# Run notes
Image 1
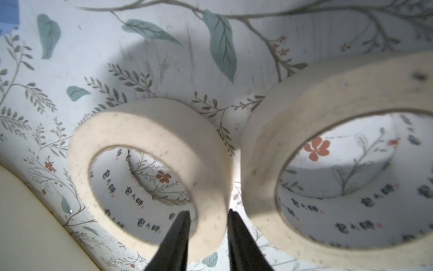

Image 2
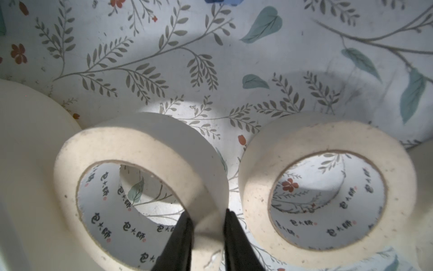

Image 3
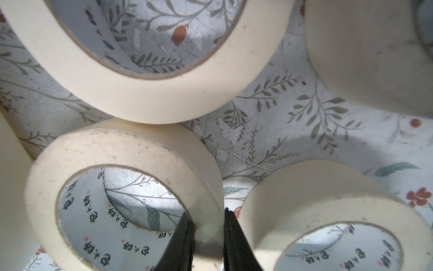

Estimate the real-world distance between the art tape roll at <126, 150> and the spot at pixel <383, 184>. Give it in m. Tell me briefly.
Roughly 0.185 metres.
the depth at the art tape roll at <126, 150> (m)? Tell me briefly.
Looks like 0.071 metres.
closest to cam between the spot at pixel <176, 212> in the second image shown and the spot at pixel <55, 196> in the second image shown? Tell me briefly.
Pretty sure it's the spot at pixel <55, 196> in the second image shown.
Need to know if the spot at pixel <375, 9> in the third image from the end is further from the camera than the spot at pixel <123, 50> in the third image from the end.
no
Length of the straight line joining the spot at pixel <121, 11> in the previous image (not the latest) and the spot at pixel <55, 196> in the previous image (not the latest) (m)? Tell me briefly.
Roughly 0.135 metres in a straight line.
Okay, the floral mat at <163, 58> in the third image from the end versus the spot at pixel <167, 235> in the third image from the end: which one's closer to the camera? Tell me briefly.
Looks like the spot at pixel <167, 235> in the third image from the end.
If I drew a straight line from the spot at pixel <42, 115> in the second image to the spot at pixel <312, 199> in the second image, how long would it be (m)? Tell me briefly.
It comes to 0.239 metres.
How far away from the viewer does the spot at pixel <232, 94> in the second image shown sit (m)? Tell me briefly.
0.131 metres, roughly.
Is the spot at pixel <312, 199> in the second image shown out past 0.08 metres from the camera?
yes
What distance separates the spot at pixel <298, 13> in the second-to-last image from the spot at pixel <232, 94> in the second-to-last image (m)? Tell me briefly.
Around 0.073 metres.
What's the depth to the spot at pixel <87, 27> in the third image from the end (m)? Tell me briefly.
Maybe 0.104 metres.
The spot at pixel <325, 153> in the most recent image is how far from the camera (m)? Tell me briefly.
Depth: 0.112 metres.
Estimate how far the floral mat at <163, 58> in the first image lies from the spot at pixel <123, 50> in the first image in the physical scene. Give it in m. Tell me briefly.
Somewhere around 0.029 metres.
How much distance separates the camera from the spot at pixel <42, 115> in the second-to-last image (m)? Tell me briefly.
The spot at pixel <42, 115> in the second-to-last image sits about 0.112 metres away.
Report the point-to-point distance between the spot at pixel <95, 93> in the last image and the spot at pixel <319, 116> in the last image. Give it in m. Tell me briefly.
Straight line: 0.132 metres.
